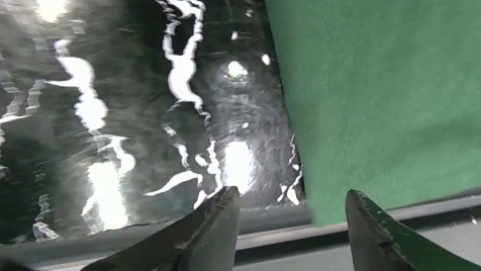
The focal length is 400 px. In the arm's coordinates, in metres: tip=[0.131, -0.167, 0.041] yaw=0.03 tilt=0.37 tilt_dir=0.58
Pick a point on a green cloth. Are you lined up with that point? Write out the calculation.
Green cloth: pixel (445, 28)
Going straight down, the gripper lands at: (270, 146)
Error right in the image ~ 0.075 m
Error up in the image ~ 0.046 m
Image right, in the arm's axes = (cos(yaw), sin(yaw)) = (cos(0.03), sin(0.03)) = (1.000, 0.030)
Image up, in the arm's axes = (-sin(yaw), cos(yaw)) = (-0.030, 1.000)
Move = error right * image right + error up * image up = 0.075 * (1.000, 0.030) + 0.046 * (-0.030, 1.000) = (0.074, 0.048) m
New position = tip + move = (0.131, -0.167) + (0.074, 0.048) = (0.205, -0.119) m
Length of the move = sqrt(0.074**2 + 0.048**2) = 0.088 m
Lined up (within 0.02 m)? 0.088 >= 0.02, so no
